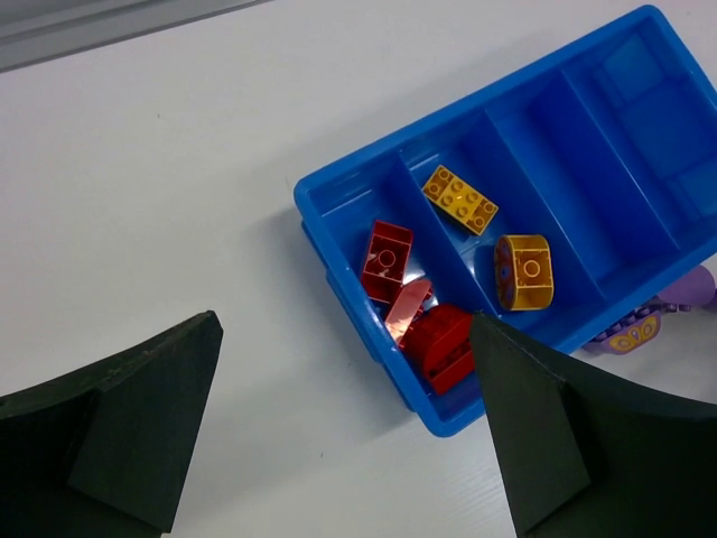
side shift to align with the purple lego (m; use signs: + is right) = 0.24
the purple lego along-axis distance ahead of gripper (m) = 0.11
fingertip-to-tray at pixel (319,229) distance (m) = 0.15
